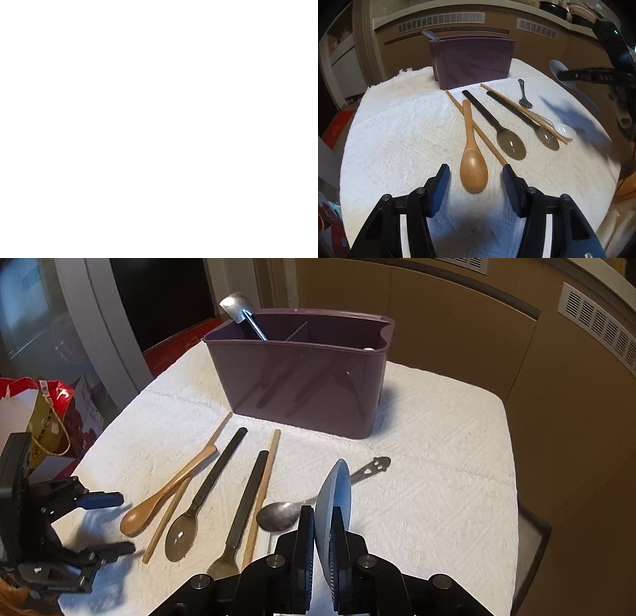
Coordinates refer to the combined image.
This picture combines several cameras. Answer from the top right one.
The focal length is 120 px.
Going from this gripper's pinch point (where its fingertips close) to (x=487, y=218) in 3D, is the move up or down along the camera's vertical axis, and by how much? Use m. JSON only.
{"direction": "down", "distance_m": 0.048}

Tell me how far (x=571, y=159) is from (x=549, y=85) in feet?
0.814

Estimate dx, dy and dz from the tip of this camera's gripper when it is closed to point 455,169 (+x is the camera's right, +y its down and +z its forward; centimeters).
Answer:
(-2.4, 0.4, 0.5)

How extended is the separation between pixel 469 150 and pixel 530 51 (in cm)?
81.9

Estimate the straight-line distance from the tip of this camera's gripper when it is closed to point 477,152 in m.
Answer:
0.018

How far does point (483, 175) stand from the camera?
0.121 metres

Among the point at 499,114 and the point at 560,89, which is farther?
the point at 560,89

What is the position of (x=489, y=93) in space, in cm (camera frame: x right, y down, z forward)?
(2.6, -8.3, 23.1)

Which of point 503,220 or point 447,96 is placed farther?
point 447,96

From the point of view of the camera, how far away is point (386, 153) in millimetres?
139

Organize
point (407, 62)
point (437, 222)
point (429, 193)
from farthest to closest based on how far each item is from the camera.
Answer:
point (407, 62)
point (437, 222)
point (429, 193)

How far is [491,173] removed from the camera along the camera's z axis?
0.133 metres

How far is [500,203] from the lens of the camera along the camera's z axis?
0.365ft

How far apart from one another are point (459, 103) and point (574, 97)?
0.345m

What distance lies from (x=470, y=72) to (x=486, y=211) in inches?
9.50

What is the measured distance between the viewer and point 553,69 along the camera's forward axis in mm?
167

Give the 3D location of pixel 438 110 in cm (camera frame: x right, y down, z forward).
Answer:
(-6.4, -4.1, 19.6)

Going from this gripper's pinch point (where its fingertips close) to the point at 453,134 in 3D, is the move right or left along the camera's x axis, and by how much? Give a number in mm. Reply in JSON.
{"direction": "left", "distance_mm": 31}

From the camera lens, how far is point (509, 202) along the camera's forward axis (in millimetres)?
112

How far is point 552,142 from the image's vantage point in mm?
164

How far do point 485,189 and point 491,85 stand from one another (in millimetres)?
213

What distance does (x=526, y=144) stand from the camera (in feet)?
0.530

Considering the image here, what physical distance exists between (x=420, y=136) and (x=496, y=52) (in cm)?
22.3

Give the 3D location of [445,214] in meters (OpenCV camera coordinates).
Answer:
(-0.030, 0.080, 0.102)

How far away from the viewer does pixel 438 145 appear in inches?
6.06

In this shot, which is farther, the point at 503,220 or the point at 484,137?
the point at 484,137

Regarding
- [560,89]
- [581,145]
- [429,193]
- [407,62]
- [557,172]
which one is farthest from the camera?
[407,62]
